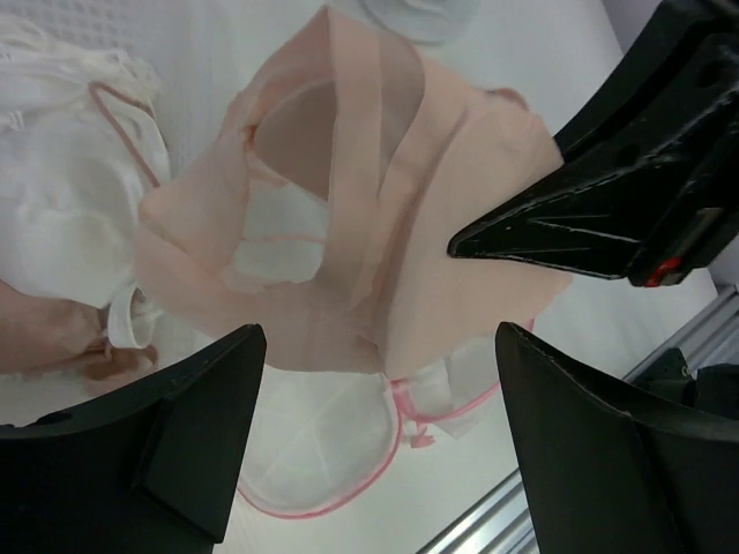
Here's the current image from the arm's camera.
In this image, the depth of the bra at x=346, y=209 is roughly 0.150 m.
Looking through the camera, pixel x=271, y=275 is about 0.421 m away.
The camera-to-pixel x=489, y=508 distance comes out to 0.487 m.
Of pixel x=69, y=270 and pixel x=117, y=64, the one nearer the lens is pixel x=69, y=270.
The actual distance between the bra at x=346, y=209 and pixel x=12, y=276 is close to 0.246 m.
